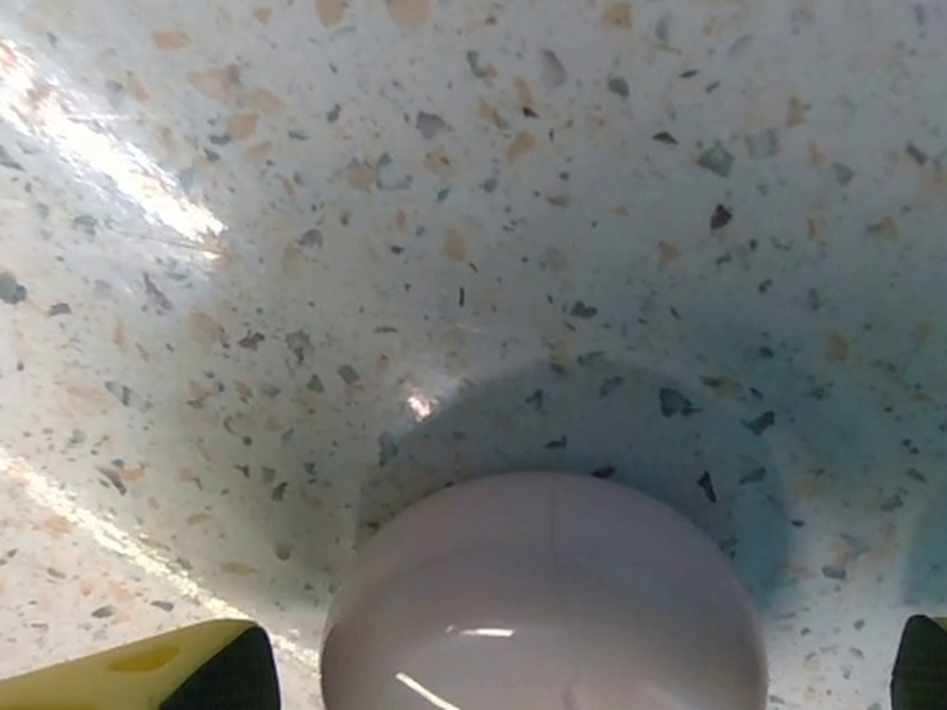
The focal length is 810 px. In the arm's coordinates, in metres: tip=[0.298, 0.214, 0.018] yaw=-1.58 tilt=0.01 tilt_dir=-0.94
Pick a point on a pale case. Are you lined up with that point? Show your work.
Pale case: at (545, 655)
Where the gripper would land: (584, 657)
Error right in the picture ~ -0.004 m
Error up in the picture ~ 0.012 m
Picture right, in the arm's axes = (cos(yaw), sin(yaw)) = (cos(-1.58), sin(-1.58)) = (-0.009, -1.000)
Picture up, in the arm's axes = (-sin(yaw), cos(yaw)) = (1.000, -0.009)
Move = error right * picture right + error up * picture up = -0.004 * (-0.009, -1.000) + 0.012 * (1.000, -0.009) = (0.012, 0.004) m
Goal = tip + move = (0.298, 0.214) + (0.012, 0.004) = (0.310, 0.218) m
Distance to move = sqrt(0.012**2 + 0.004**2) = 0.013 m
Lined up (within 0.02 m)? 0.013 < 0.02, so yes
